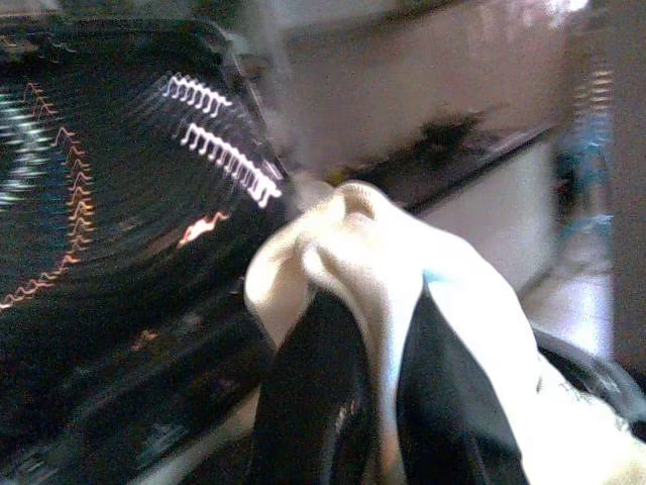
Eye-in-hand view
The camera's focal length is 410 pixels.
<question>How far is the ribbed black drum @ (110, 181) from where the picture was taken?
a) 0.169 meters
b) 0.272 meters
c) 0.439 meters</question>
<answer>c</answer>
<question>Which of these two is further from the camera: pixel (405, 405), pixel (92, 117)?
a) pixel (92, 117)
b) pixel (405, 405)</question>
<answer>a</answer>
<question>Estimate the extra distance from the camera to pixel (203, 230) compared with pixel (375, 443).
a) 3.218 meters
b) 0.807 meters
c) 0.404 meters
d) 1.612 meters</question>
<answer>c</answer>
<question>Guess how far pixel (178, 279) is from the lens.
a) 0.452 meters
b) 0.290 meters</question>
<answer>a</answer>
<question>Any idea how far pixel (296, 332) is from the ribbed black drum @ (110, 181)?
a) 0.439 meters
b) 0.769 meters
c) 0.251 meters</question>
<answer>a</answer>
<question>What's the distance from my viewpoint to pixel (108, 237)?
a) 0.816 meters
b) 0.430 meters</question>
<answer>b</answer>
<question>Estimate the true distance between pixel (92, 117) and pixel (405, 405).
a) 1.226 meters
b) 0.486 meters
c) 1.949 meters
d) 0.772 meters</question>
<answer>b</answer>
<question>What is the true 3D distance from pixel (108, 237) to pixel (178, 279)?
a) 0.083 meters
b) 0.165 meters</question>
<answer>a</answer>
